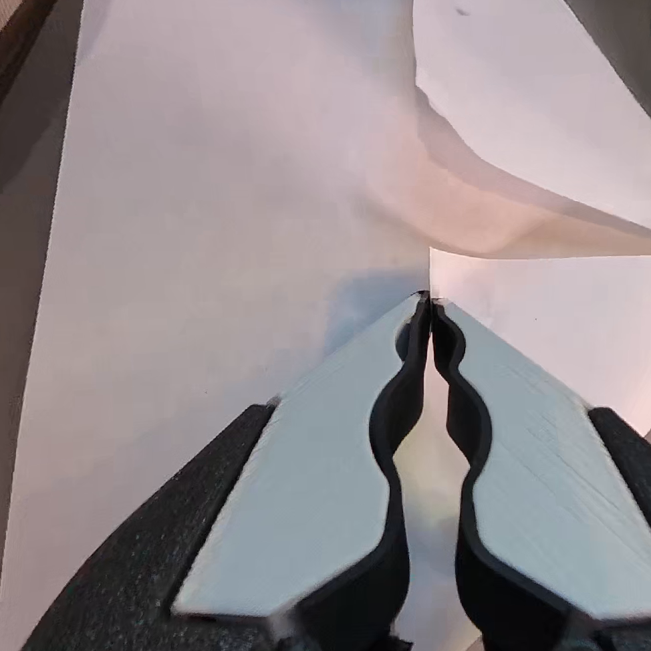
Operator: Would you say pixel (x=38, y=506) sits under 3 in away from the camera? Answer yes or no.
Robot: no
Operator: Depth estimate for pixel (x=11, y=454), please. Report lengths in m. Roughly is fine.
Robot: 0.14 m
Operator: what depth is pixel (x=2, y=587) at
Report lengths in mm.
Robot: 137 mm
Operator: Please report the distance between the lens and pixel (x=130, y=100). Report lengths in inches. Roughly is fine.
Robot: 6 in
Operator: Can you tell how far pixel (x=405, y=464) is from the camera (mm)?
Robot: 144 mm
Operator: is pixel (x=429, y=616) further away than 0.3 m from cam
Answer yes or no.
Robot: no
